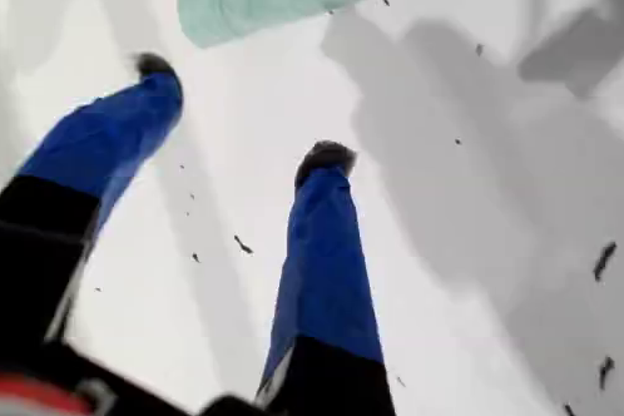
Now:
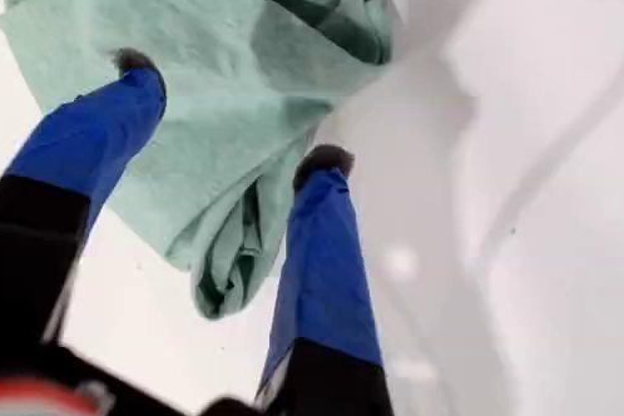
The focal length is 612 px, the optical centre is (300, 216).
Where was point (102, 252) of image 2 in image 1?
[277, 93]
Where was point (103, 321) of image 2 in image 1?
[267, 193]
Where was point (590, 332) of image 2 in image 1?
out of view
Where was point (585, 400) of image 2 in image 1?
out of view
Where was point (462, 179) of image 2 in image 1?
out of view
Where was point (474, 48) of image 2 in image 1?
out of view
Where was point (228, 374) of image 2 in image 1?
[438, 302]
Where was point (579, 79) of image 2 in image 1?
out of view
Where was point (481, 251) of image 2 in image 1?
out of view
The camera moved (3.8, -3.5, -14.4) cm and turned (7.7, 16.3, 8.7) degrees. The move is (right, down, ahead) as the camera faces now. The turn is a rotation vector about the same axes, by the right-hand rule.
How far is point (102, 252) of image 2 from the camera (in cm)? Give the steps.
In image 1: (277, 93)
Lens distortion: small
With the camera's turn undone = (277, 93) rotated by (-7.7, -16.3, -8.7) degrees = (85, 191)
Shift in y = 191 − 252 = -61 px
Pixels from centre = 191 − 216 = -25 px
Depth = (focal length × move down − pixels from centre × move ahead) / shift = (612 × (-3.5) − (-25) × (-14.4)) / (-61) = (-2142 − 360) / (-61) = -2502 / (-61) = 41.0 cm
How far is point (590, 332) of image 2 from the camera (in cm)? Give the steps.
In image 1: out of view, so can't triangulate
Depth ≈ 28.4 cm
